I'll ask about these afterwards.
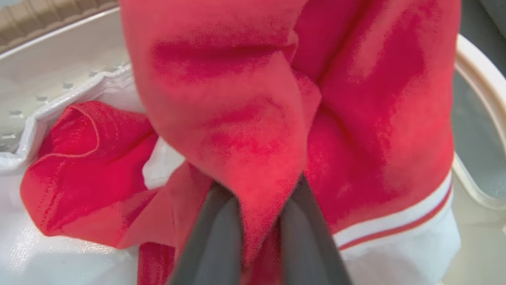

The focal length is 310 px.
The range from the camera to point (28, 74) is 11.2 cm.
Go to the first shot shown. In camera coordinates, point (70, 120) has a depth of 14.8 cm.
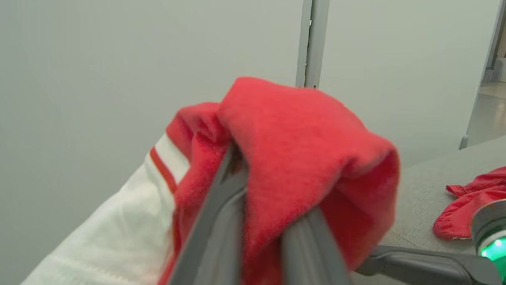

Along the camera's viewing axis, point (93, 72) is 51.4 cm out.
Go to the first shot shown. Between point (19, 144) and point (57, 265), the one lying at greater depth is point (57, 265).
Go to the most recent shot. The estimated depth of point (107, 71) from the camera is 52.5 cm.
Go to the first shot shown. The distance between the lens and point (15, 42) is 9.9 cm.
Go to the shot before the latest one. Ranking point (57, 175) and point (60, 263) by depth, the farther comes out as point (60, 263).
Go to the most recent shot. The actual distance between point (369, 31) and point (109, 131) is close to 71.3 cm.
